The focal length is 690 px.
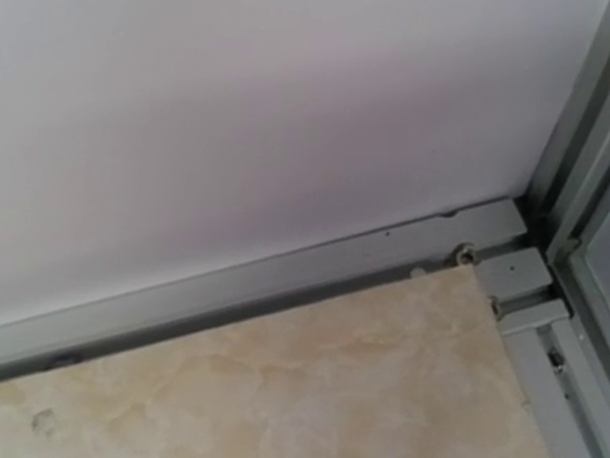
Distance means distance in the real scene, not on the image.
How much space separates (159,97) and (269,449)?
143mm

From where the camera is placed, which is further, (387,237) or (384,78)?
(387,237)

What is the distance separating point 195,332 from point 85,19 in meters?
0.16

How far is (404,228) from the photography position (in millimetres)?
335

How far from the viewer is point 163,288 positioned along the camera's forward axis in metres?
0.32

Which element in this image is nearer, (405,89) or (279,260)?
(405,89)

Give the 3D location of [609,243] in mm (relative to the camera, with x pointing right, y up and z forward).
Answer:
(153, -7, 327)

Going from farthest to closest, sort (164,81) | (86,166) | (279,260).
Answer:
(279,260), (86,166), (164,81)

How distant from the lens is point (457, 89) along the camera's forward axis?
260 mm

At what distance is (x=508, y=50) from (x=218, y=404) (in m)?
0.18

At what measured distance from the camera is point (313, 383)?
281 mm

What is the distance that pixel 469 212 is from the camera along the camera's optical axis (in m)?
0.34

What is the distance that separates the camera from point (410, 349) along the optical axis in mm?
288

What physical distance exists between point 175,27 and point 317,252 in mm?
151

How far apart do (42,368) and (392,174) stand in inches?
7.13

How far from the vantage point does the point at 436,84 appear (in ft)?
0.83

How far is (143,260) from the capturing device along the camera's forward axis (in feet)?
0.98

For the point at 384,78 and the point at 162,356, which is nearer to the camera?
the point at 384,78

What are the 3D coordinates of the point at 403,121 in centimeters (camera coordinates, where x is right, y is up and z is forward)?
(3.9, 4.2, 26.8)

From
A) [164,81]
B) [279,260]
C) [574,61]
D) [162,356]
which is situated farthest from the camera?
[279,260]

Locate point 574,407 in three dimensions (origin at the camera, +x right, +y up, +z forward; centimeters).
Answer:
(12.2, -8.1, 29.3)

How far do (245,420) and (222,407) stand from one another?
11mm

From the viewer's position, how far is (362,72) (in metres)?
0.24
